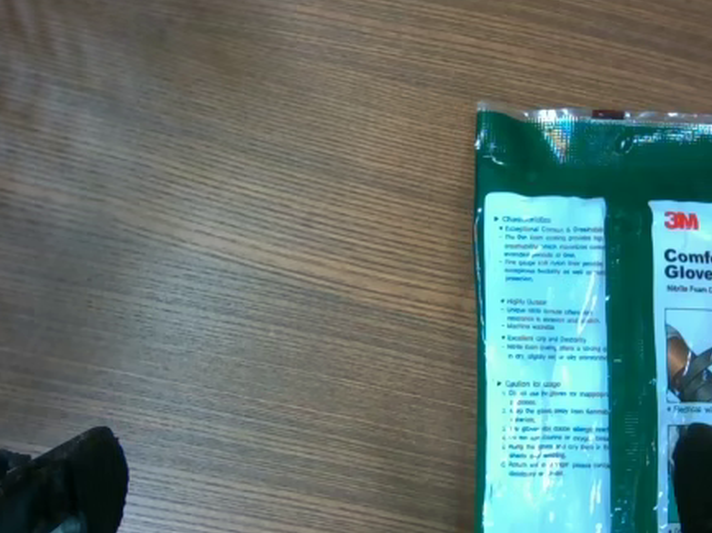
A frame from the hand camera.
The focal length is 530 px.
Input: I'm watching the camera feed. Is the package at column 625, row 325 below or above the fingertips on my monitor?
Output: Above
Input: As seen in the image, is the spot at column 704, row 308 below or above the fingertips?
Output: Above
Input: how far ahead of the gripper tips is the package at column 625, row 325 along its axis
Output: Approximately 118 millimetres
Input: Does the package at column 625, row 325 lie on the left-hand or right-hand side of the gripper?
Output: Right
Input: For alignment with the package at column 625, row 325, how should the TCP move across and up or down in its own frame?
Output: Right: 93 millimetres, down: 47 millimetres
